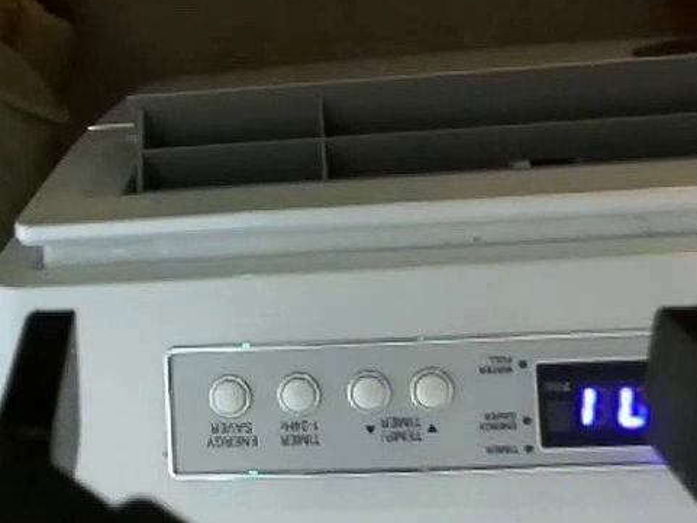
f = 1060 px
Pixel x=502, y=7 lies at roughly 115 cm from the camera.
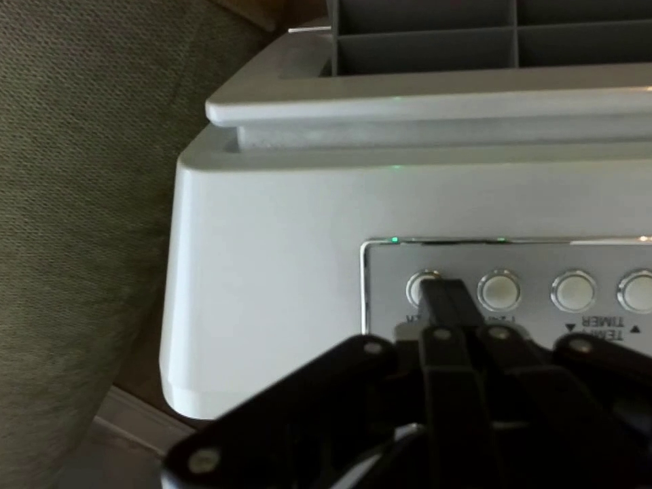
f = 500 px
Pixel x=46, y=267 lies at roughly 38 cm from the camera.
